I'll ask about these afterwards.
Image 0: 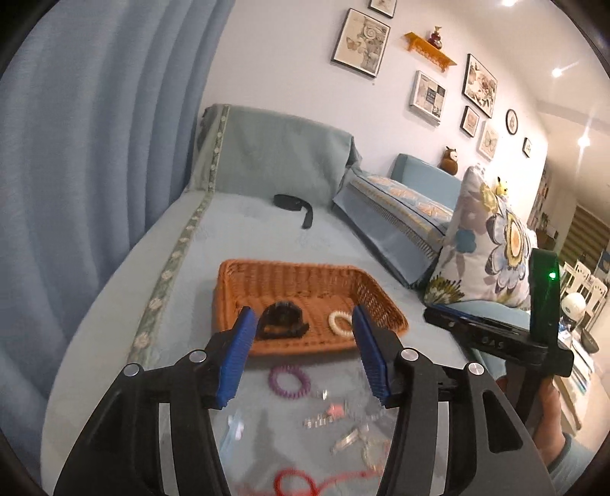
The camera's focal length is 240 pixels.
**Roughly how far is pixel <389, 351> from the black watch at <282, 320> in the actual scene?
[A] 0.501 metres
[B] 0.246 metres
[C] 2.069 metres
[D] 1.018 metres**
B

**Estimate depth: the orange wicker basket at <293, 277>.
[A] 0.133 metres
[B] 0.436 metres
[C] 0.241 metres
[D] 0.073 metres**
B

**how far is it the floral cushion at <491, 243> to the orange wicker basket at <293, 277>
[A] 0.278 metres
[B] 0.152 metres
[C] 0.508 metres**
C

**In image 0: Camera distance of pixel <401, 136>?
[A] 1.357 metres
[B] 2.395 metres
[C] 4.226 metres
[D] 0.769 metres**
A

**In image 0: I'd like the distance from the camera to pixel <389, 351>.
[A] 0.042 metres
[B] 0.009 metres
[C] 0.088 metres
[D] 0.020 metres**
C

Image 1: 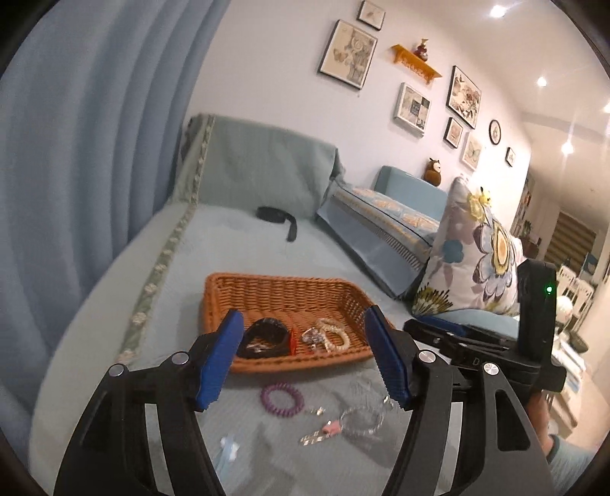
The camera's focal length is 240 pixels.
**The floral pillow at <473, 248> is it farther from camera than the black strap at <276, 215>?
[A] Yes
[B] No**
B

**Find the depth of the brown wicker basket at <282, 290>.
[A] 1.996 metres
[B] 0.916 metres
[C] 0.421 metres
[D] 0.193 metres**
C

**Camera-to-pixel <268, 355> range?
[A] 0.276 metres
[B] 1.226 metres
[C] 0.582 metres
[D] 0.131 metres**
A

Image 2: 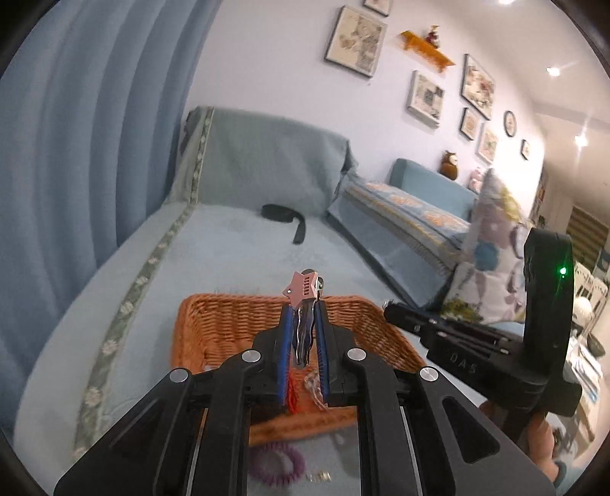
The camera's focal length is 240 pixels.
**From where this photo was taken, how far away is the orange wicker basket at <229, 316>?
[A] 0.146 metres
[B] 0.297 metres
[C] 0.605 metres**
B

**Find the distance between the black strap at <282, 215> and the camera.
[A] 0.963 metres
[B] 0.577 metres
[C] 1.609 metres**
A

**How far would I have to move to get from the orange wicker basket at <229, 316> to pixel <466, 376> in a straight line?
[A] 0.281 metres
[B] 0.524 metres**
A

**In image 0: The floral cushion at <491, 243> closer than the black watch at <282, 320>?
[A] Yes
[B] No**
B

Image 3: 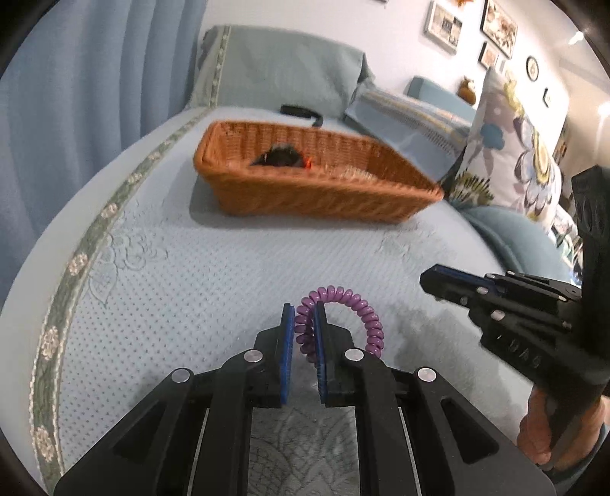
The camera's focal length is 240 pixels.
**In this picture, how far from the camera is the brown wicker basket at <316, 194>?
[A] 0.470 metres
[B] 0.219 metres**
B

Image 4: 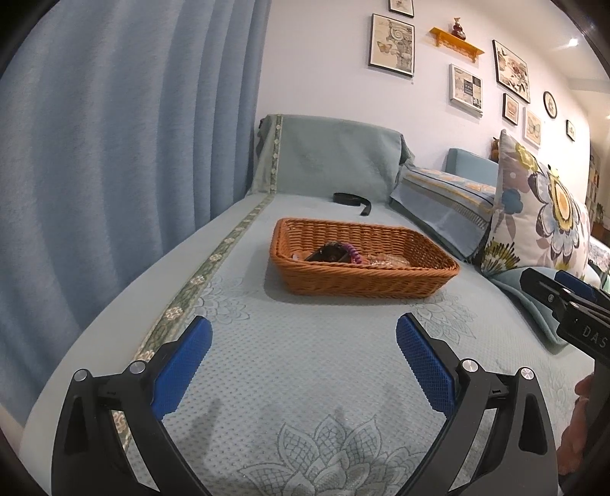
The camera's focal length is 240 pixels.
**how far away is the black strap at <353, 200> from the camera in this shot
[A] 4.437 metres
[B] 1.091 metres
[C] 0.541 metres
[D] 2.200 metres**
B

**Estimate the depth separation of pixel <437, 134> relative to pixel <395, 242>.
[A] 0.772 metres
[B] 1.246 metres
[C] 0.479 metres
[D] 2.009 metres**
A

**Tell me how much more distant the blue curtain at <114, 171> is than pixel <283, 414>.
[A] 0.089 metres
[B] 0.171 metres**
B

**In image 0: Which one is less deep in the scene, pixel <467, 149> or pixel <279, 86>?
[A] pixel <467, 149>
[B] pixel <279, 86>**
B

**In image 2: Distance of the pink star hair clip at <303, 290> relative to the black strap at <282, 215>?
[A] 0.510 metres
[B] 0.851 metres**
B

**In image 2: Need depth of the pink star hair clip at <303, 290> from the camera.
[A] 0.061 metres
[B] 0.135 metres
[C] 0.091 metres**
B

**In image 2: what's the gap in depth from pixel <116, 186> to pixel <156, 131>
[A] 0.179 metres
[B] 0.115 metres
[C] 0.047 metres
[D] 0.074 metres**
A

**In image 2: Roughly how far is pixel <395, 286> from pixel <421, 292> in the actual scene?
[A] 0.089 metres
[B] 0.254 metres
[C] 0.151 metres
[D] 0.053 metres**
A

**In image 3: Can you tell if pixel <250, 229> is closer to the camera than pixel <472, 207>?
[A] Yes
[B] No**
A

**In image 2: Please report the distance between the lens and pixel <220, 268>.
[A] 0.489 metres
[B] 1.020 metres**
A

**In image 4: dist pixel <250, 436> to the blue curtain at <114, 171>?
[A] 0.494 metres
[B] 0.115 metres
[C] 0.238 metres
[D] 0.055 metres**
A

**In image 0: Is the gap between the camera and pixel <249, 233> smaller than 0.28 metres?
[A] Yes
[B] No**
B

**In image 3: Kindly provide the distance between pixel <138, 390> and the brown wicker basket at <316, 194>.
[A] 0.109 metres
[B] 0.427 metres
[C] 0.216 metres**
C

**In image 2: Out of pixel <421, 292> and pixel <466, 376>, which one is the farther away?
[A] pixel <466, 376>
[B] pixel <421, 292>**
B

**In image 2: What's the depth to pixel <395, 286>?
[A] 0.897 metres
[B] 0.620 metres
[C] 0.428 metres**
B

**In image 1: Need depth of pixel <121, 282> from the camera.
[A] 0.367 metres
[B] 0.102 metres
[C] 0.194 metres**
A

